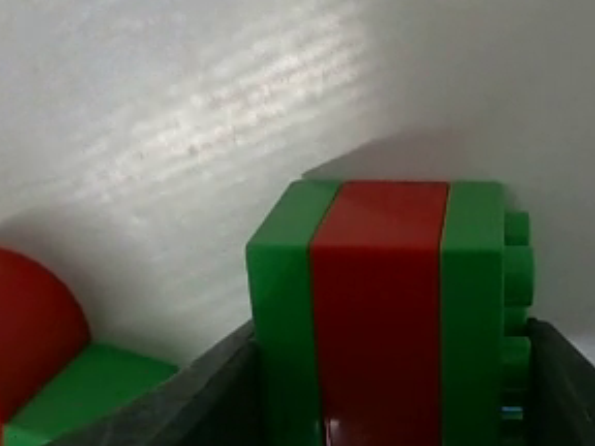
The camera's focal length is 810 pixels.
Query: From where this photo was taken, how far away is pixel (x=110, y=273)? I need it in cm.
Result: 17.0 cm, roughly.
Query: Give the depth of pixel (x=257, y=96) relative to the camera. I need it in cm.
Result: Around 14.8 cm.
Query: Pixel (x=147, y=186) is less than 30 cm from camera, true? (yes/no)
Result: Yes
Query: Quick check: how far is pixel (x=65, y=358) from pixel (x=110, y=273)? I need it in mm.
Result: My estimate is 18 mm.
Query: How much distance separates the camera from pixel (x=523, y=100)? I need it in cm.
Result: 13.4 cm or so.
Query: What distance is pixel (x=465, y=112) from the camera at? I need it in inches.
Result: I'd estimate 5.4 in.
